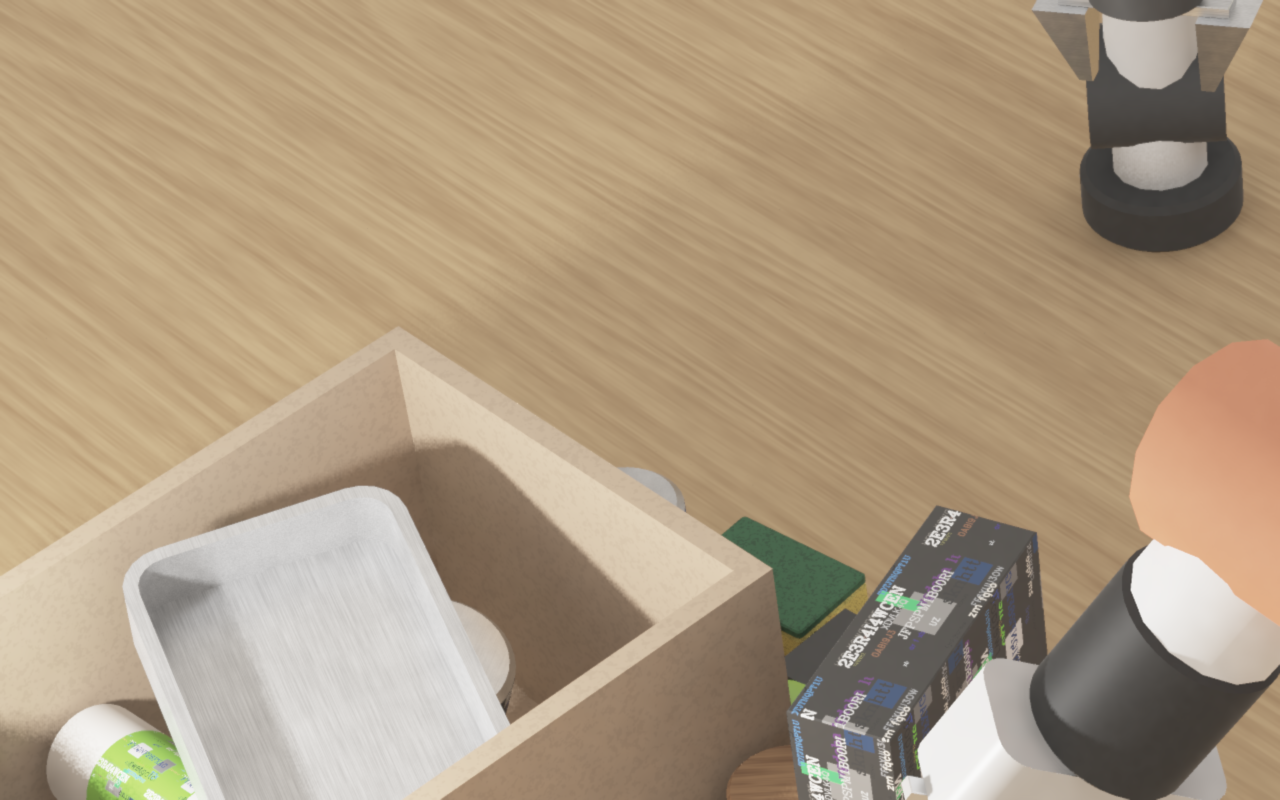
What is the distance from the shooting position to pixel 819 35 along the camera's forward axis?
9.836 feet

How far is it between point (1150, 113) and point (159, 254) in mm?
645

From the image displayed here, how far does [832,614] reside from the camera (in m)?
2.532

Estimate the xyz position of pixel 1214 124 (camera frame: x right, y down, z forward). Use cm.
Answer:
(34.6, -16.6, 272.4)

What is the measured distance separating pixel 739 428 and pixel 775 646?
417mm

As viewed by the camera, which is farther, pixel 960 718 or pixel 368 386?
pixel 368 386

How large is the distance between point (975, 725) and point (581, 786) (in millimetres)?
479

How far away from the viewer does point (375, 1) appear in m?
3.093

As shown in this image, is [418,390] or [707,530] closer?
[707,530]

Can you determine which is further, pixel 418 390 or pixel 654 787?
pixel 418 390

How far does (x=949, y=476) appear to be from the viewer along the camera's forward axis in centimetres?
263.9

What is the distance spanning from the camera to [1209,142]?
2798mm

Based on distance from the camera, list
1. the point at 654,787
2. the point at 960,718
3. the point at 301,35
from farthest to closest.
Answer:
the point at 301,35
the point at 654,787
the point at 960,718

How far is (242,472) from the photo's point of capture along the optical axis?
7.871ft

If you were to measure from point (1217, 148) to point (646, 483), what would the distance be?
50.2 cm

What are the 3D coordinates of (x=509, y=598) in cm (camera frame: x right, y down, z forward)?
(-7.2, 10.9, 248.6)

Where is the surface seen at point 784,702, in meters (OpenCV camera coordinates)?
(0.074, 0.155, 2.318)

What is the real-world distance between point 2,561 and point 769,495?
1.499ft

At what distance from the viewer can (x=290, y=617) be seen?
2352 mm

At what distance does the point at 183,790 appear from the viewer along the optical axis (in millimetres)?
2305

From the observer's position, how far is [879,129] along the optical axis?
114.53 inches

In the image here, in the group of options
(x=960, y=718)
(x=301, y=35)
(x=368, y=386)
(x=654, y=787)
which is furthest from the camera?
(x=301, y=35)

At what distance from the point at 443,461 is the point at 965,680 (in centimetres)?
38.4
